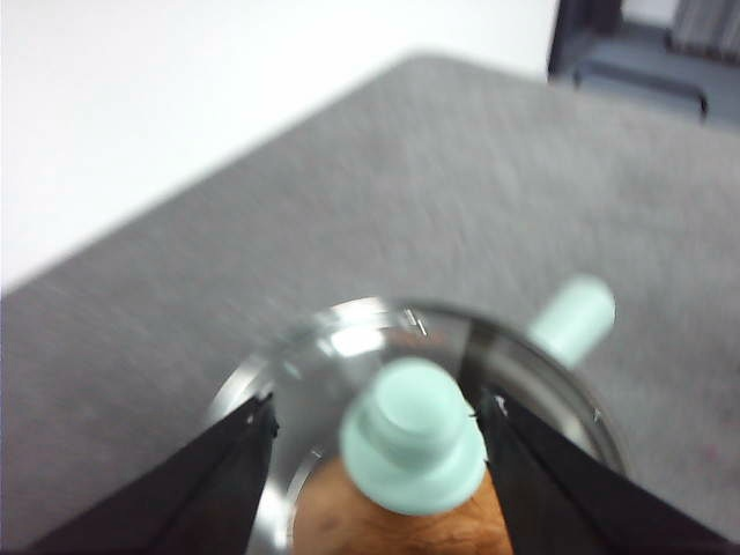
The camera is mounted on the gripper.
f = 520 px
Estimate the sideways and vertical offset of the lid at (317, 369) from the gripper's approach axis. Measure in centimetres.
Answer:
left by 2.9 cm, then down by 5.1 cm
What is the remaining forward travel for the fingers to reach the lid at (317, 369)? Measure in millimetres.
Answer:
104 mm
